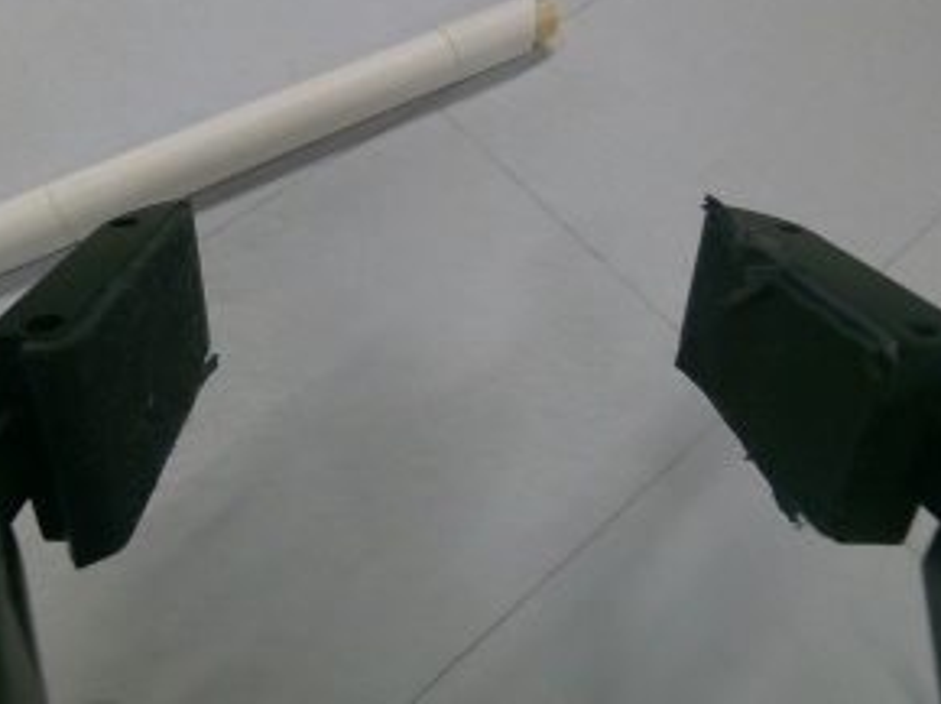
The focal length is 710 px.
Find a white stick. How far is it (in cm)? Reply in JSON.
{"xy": [232, 134], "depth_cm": 14.8}
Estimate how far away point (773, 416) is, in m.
0.086
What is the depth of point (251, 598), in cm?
11.5
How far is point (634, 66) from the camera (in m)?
0.168
